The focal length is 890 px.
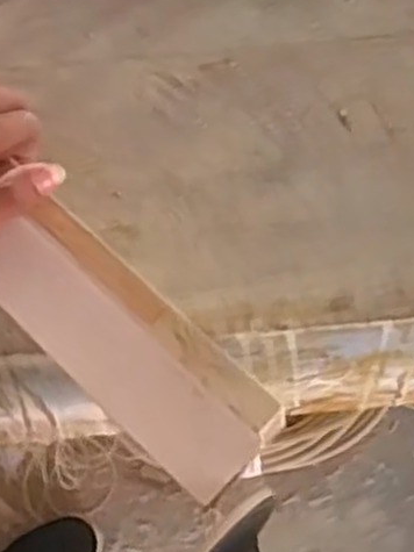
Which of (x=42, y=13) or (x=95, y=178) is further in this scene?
(x=42, y=13)

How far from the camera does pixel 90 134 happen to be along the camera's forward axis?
555 millimetres

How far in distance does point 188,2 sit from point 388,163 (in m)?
0.182

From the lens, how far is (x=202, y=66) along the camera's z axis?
1.889 ft

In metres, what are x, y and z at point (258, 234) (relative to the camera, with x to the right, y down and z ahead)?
(0.031, -0.025, 0.522)

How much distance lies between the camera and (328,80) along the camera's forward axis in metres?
0.565

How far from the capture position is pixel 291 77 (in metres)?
0.569

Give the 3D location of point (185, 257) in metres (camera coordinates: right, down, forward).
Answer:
(-0.012, -0.011, 0.519)

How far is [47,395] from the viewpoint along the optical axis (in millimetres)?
570

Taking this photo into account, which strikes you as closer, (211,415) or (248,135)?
(211,415)

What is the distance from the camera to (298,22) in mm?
586

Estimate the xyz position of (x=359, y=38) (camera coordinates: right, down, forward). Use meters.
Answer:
(0.102, -0.159, 0.578)

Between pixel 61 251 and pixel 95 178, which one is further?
pixel 95 178

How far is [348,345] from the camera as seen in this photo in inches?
20.85

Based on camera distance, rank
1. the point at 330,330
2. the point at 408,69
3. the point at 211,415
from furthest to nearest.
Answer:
the point at 408,69
the point at 330,330
the point at 211,415

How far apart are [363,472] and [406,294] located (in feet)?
2.704

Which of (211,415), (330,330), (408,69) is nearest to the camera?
(211,415)

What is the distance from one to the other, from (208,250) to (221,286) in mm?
23

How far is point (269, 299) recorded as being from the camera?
50.5 centimetres

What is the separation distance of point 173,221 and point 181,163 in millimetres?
40

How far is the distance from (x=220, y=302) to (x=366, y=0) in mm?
242

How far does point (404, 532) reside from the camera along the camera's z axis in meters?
1.235

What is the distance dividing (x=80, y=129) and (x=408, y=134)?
0.206 m
